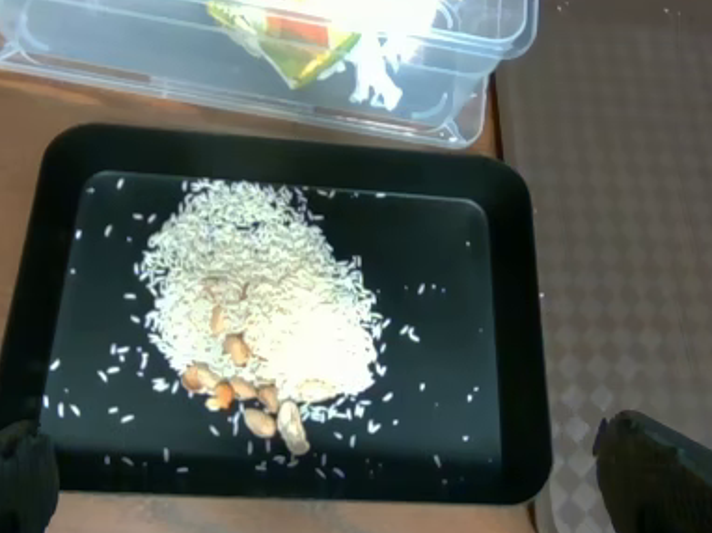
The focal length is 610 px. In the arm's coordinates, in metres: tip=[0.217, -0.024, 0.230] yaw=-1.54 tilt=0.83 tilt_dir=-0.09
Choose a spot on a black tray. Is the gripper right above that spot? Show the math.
Black tray: at (438, 233)
Where the gripper would land: (258, 462)
Gap right in the image: about 0.104 m
Gap up in the image: about 0.132 m
Image right, in the arm's axes = (cos(yaw), sin(yaw)) = (cos(-1.54), sin(-1.54)) = (0.031, -1.000)
Image up, in the arm's axes = (-sin(yaw), cos(yaw)) = (1.000, 0.031)
Move = gap right * image right + gap up * image up = 0.104 * (0.031, -1.000) + 0.132 * (1.000, 0.031) = (0.135, -0.100) m
New position = tip + move = (0.217, -0.024) + (0.135, -0.100) = (0.352, -0.124) m
Distance to move = sqrt(0.135^2 + (-0.100)^2) = 0.168 m
Lined up (within 0.02 m)? 0.168 >= 0.02, so no
